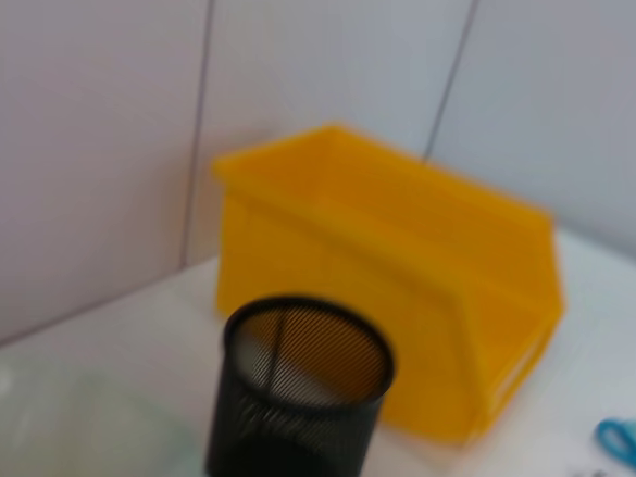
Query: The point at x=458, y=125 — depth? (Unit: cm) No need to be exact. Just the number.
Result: 76
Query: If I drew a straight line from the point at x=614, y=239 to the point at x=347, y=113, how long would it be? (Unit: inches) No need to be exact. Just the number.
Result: 13
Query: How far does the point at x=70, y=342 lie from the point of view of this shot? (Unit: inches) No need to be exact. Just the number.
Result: 17
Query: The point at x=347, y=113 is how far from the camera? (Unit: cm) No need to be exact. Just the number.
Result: 63
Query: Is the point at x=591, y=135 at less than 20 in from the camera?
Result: No.
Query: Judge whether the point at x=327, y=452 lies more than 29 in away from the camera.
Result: No.
